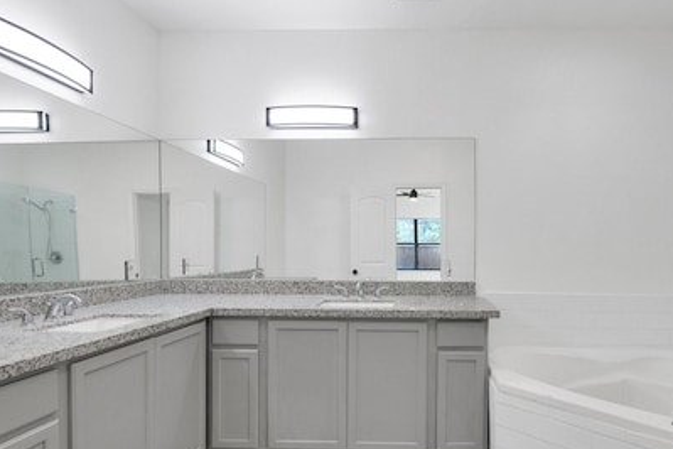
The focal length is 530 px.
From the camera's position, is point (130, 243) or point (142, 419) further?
point (130, 243)

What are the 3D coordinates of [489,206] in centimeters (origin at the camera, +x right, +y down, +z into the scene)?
(98, -11, 330)

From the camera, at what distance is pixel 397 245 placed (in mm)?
3333

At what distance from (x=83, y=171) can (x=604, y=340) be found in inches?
122

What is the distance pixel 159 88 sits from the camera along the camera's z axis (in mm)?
3691

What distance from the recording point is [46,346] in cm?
179

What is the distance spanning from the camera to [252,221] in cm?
353

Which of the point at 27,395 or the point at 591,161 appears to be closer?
the point at 27,395

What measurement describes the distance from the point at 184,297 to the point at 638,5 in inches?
125

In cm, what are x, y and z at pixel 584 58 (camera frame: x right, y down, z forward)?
(156, -104, 325)

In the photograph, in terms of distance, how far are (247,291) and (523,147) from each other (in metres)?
1.99

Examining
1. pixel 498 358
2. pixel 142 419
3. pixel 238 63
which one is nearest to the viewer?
pixel 142 419

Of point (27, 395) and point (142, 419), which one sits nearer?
point (27, 395)

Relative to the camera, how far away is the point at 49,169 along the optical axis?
8.64 ft

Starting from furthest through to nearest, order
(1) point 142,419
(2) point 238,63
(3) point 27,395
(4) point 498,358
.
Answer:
(2) point 238,63 > (4) point 498,358 > (1) point 142,419 > (3) point 27,395

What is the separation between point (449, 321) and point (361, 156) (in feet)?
4.05

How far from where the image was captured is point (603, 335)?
123 inches

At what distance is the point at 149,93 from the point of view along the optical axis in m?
3.60

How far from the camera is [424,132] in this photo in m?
3.39

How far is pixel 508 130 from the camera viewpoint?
3305 mm

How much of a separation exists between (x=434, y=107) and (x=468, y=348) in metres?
1.56

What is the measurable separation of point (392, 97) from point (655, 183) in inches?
68.6

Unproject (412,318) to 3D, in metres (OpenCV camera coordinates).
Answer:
(0.40, 0.49, 2.73)
